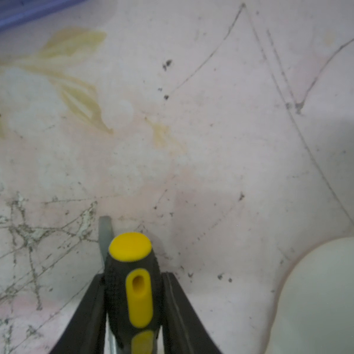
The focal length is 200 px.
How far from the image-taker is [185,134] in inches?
3.97

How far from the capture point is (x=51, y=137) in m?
0.08

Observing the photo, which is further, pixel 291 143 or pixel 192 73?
pixel 291 143

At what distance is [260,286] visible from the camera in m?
0.13

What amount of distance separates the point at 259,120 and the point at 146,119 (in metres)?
0.06

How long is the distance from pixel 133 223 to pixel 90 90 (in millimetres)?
63

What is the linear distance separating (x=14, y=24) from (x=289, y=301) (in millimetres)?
179

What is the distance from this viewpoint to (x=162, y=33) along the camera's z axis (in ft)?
0.29

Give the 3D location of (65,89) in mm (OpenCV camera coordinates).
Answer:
(-50, -37, 79)

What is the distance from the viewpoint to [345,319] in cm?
9.5

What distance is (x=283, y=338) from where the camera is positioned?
0.12 m

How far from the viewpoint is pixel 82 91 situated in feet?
0.27

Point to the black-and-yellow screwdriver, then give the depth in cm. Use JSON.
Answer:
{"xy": [130, 254], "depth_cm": 7.9}

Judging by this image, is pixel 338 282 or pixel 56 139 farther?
pixel 338 282

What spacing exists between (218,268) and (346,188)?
8.5 centimetres

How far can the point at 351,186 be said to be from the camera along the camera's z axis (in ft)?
0.45

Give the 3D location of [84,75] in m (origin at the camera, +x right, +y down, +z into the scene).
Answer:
(-0.041, -0.043, 0.081)

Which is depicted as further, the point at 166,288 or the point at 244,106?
the point at 244,106
